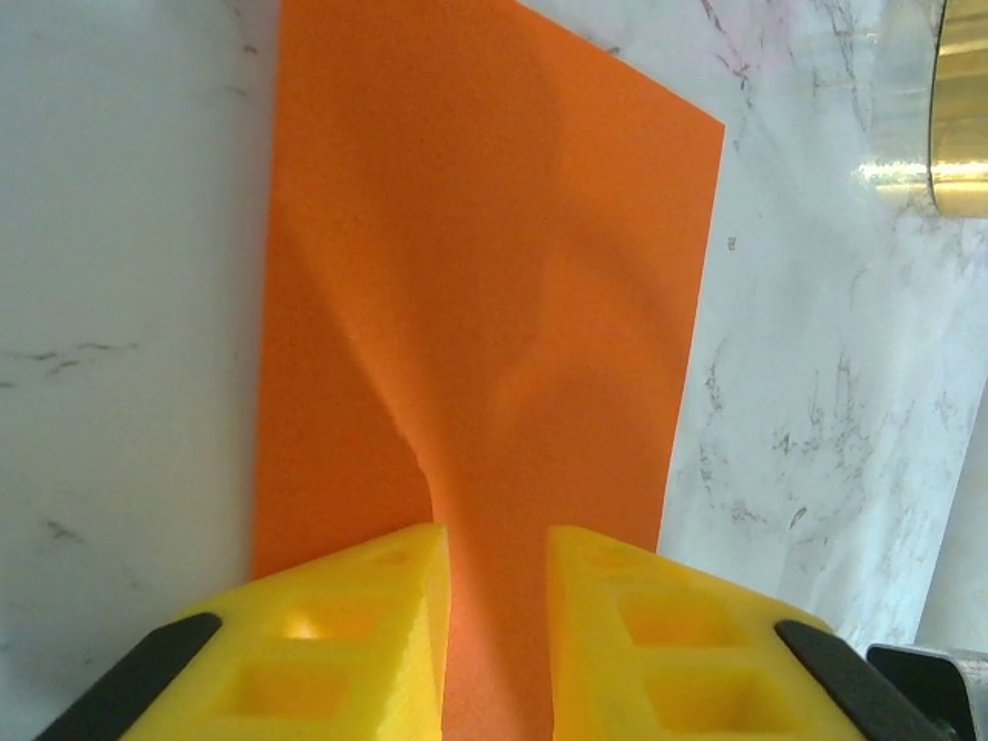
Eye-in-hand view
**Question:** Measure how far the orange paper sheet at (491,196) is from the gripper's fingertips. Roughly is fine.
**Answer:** 55 mm

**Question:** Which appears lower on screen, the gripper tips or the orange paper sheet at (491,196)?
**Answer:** the gripper tips

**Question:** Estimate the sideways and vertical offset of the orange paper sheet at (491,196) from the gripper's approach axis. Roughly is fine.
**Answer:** left 1 mm / up 51 mm

